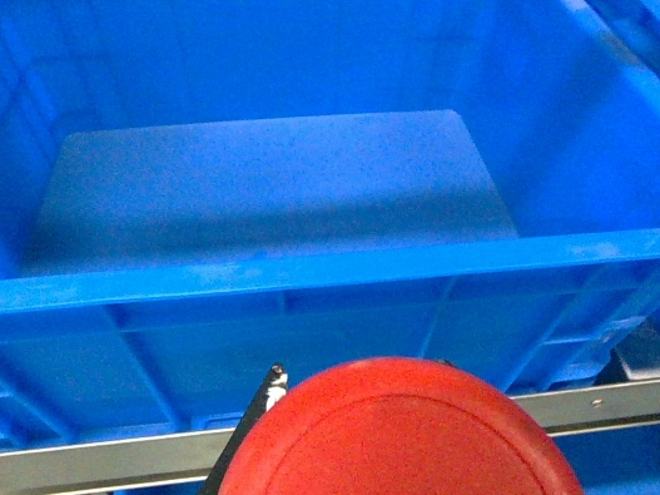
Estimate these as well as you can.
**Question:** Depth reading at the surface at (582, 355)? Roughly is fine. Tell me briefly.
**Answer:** About 29 centimetres.

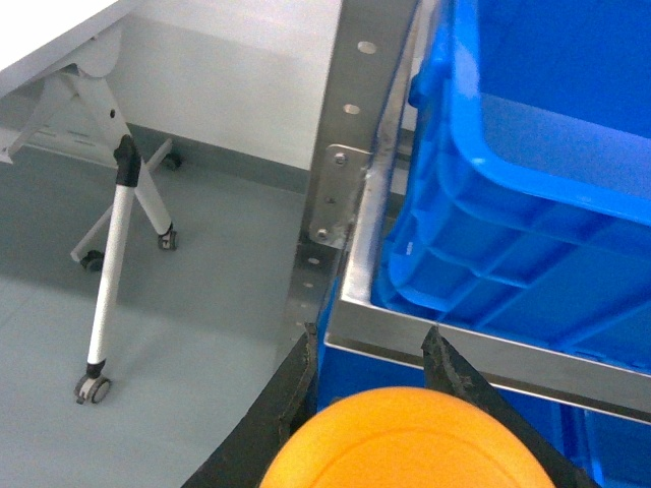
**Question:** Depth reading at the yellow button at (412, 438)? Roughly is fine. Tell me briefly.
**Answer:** About 6 centimetres.

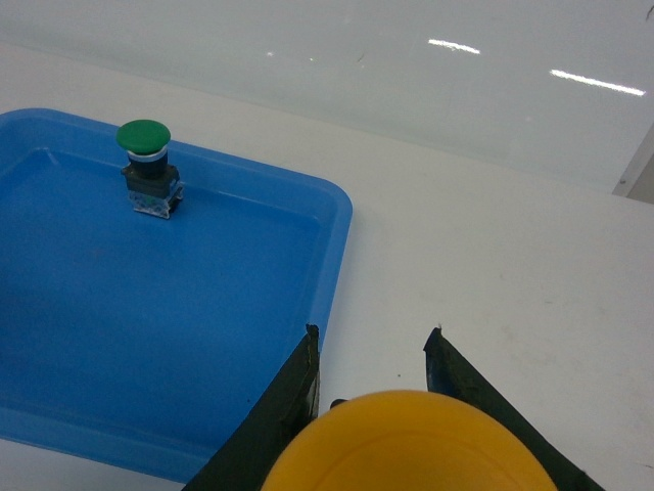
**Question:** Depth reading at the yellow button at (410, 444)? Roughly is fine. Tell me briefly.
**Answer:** About 6 centimetres.

